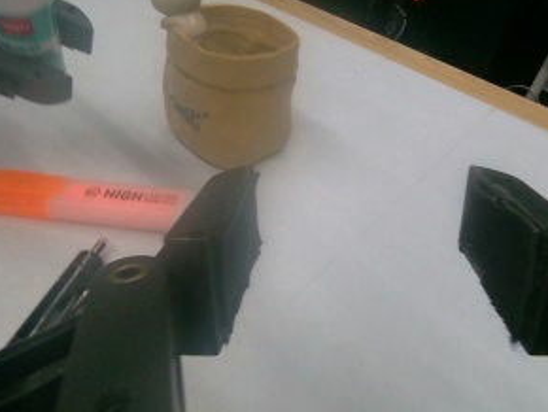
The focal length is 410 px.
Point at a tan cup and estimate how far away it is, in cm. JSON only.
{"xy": [233, 91], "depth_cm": 22.0}
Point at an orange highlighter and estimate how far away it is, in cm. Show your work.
Pixel: (70, 197)
Edge pixels: (74, 221), (78, 180)
Apparent span = sqrt((78 - 74)^2 + (221 - 180)^2) = 41 px
Real span ≈ 2.2 cm
Depth = focal length * real span / apparent span = 410 * 2.2 / 41 = 22.0 cm
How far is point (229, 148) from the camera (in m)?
0.243
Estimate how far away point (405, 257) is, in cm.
22.5
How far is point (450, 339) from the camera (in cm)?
19.2
